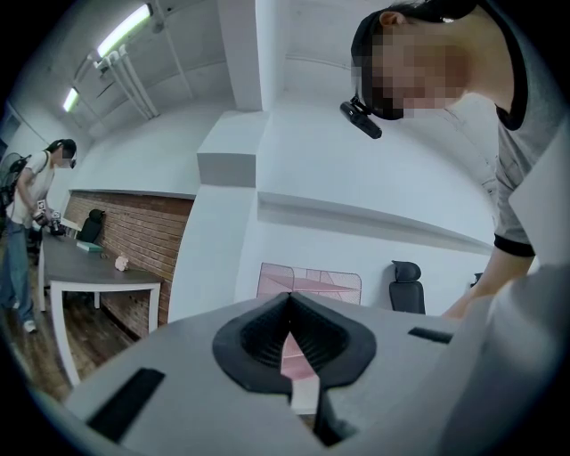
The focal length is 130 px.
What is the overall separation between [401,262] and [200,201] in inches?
59.27

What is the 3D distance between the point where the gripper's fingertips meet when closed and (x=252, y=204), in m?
0.741

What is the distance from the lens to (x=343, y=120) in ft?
3.764

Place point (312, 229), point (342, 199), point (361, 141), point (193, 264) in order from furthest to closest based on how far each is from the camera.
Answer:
point (361, 141) > point (312, 229) > point (342, 199) > point (193, 264)

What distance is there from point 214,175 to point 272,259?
0.687 m

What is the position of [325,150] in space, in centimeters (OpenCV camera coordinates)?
(31.9, -62.2, 98.1)

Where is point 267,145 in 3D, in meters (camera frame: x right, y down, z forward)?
(-0.135, -0.593, 0.889)

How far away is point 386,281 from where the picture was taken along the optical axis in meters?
0.834

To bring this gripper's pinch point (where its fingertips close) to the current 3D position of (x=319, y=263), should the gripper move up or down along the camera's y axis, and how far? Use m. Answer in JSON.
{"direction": "down", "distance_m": 0.195}

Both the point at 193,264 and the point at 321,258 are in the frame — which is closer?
the point at 193,264

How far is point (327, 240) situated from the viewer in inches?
36.32

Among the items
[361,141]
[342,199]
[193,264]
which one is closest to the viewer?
[193,264]

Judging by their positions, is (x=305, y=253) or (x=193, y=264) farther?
(x=305, y=253)

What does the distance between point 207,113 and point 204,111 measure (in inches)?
3.77

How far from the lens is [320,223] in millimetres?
957

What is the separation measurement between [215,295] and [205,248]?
0.271 m

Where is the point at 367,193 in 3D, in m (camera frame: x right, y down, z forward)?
(0.587, -0.238, 0.870)

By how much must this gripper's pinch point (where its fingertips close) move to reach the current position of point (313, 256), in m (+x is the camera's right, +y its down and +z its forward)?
(0.175, 0.153, 0.777)

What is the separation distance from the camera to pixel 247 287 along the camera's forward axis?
81.5 centimetres

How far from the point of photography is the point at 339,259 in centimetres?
88.3

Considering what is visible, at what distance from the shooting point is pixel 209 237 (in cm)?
72.2

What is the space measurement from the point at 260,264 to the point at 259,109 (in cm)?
118.3

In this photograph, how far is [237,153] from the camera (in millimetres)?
708

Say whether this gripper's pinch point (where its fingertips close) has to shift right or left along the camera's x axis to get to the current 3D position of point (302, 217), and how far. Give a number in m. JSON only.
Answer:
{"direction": "right", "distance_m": 0.110}

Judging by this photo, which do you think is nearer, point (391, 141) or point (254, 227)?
point (254, 227)

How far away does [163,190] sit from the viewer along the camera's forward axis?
87.2cm

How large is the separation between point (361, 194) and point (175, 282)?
4.407 ft
